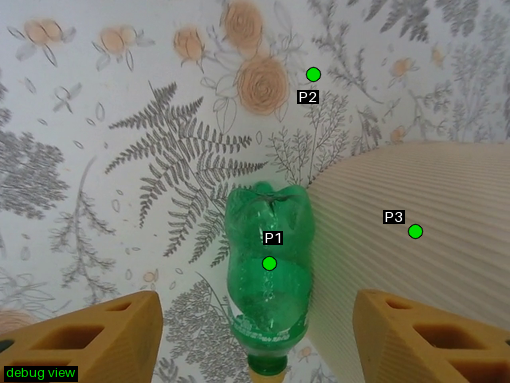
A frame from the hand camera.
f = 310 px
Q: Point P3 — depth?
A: 0.16 m
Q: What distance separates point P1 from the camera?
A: 0.20 m
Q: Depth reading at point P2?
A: 0.24 m
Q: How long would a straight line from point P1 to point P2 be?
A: 0.14 m
